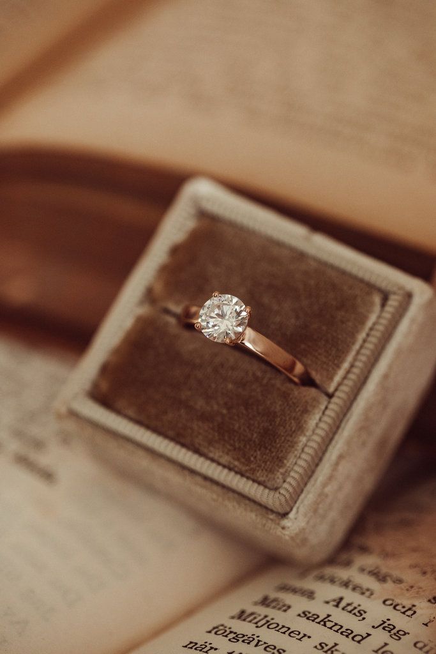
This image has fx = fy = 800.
### How much distance separates the camera from the gold ring setting?
a. 2.6 cm
b. 5.1 cm
c. 10.0 cm
c

### Tell me how far it is between the gold ring setting at (x=239, y=333) and the rose gold band at (x=261, y=349). Report lengths in centimeters.
0.3 cm

### which is deeper pixel (x=323, y=161) or the rose gold band
a. pixel (x=323, y=161)
b. the rose gold band
a

### Give me the depth of pixel (x=385, y=246).
a. 24.4 cm
b. 96.8 cm
c. 12.3 cm
d. 48.6 cm
c

### Please give distance of pixel (x=385, y=246) from pixel (x=323, y=161). Report lengths in centimeters.
2.0 cm

### distance from pixel (x=62, y=161) to pixel (x=351, y=53)?
a. 5.5 cm
b. 2.6 cm
c. 24.9 cm
d. 11.7 cm
a

### What's the depth of pixel (x=62, y=161) in this frame?
a. 14.0 cm
b. 8.2 cm
c. 4.9 cm
a

